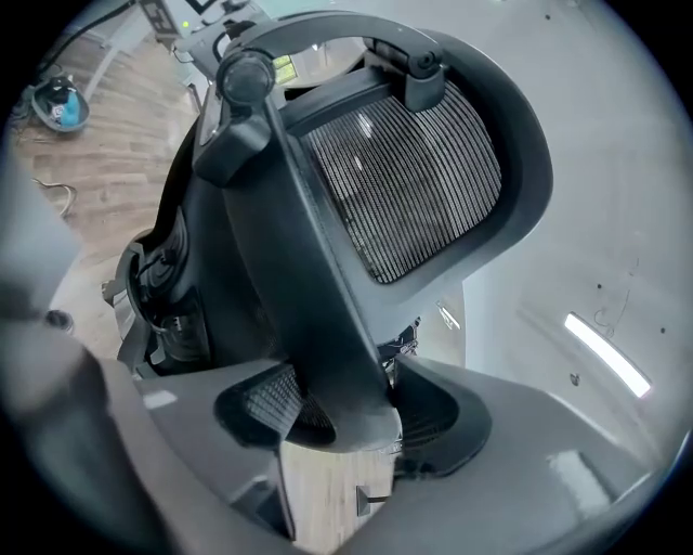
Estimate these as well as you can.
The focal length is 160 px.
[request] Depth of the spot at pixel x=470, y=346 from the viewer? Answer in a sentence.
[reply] It's about 2.5 metres away.
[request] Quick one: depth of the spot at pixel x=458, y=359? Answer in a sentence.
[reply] I'd say 3.0 metres.
